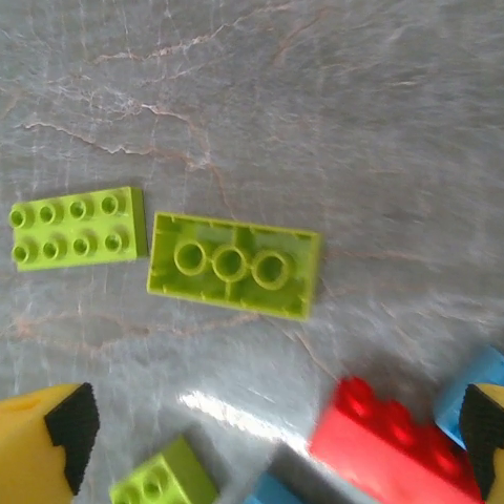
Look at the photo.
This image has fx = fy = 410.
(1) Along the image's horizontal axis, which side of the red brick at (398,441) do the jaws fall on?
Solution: Left
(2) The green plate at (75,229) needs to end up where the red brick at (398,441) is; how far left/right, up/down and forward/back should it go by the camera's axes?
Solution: 13 cm to the right, 7 cm down, 5 cm back
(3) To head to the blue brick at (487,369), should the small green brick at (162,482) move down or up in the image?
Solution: Up
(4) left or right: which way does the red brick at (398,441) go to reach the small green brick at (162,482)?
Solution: Left
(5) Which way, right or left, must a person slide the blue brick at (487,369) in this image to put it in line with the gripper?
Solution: Left
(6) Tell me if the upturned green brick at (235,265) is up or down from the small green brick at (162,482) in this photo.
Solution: Up
